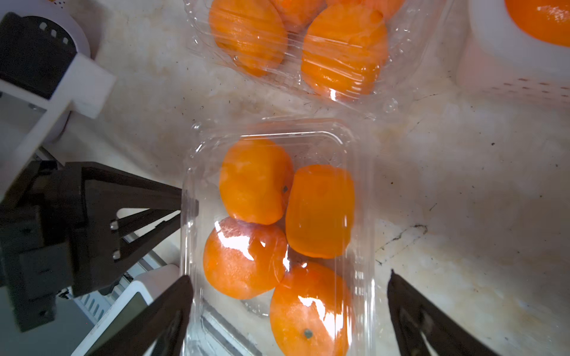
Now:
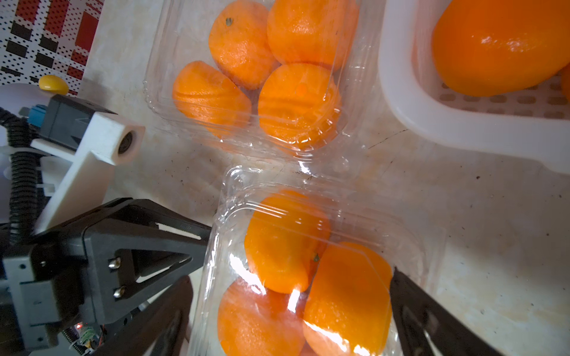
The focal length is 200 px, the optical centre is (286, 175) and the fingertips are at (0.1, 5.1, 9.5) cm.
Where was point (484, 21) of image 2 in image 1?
out of view
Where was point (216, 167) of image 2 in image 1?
[237, 108]
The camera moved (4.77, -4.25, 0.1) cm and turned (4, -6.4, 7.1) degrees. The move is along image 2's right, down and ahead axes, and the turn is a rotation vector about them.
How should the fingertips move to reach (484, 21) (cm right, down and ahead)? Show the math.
In image 1: out of view, so can't triangulate
Depth by eye ~ 11.5 cm
Right of the camera ~ 11.4 cm
Down from the camera ~ -8.3 cm
From the fingertips = (right, down, depth) - fingertips = (11.4, -8.3, 11.5) - (0.1, 5.1, 9.5) = (11.3, -13.4, 2.0) cm
If I closed now, would that point be between the fingertips? no
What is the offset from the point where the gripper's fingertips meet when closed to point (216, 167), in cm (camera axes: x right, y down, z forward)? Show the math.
In image 1: (237, 108)
Lens distortion: small
Without the rotation = (237, 108) rotated by (-4, 6.4, -7.1) degrees = (254, 129)
Disparity in x = 254 - 216 = 38 px
Pixels from centre = 254 - 286 = -32 px
Depth = (focal length * move right - pixels from centre * move ahead) / disparity = (200 * 4.77 - (-32) * 0.1) / 38 = (954 - (-3.2)) / 38 = 957.2 / 38 = 25.2 cm
Right of the camera = (x - centre x) * depth / focal length = (216 - 286) * 25.2 / 200 = -8.8 cm
Down from the camera = (y - centre y) * depth / focal length = (167 - 175) * 25.2 / 200 = -1.0 cm
From the fingertips = (right, down, depth) - fingertips = (-8.8, -1.0, 25.2) - (0.1, 5.1, 9.5) = (-8.9, -6.1, 15.7) cm
If I closed now, would that point be between the fingertips? no
